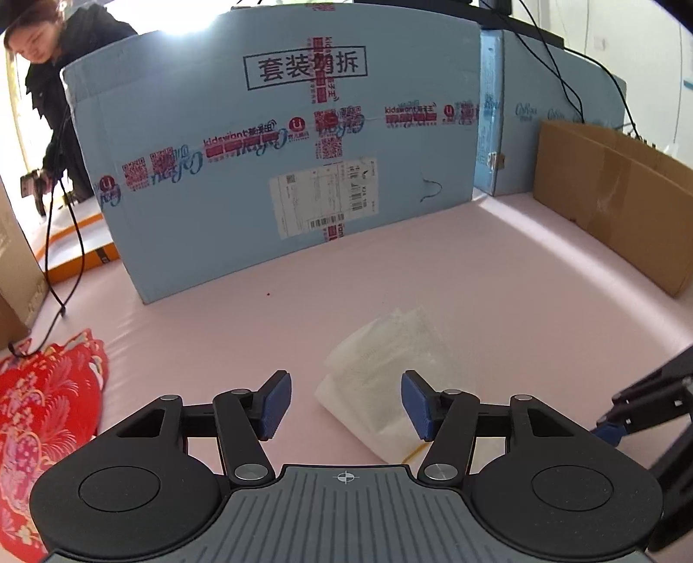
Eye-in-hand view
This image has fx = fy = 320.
1. What is the depth value of the blue carton at 277,173?
[a] 0.312 m [b] 0.569 m
a
2. How far away from the viewer does the spot at pixel 285,119 sit?
[a] 0.149 m [b] 0.282 m [c] 0.041 m [d] 0.078 m
b
3. Depth reading at the brown cardboard panel at 615,195?
[a] 0.459 m [b] 0.308 m
b
4. distance the spot at pixel 170,286 and the brown cardboard panel at 615,195
[a] 0.159 m [b] 0.574 m [c] 0.084 m [d] 0.302 m
b
5. Let me check the distance from the blue carton at 277,173 to the spot at pixel 288,63.
[a] 0.117 m [b] 0.376 m [c] 0.066 m [d] 0.210 m
a
